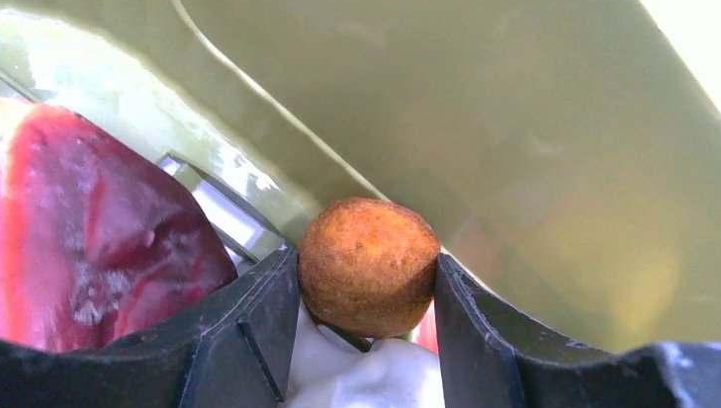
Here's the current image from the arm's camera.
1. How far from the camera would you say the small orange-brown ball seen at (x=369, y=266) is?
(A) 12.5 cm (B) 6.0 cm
A
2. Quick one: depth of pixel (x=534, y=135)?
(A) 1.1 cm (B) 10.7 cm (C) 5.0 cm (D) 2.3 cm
B
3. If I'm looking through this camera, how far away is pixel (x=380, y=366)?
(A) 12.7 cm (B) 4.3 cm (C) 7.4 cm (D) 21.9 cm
A
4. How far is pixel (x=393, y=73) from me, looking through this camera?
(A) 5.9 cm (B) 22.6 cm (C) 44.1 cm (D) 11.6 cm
D
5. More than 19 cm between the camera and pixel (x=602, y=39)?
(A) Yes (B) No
B
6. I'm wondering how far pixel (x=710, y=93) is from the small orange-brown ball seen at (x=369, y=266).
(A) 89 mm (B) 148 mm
A
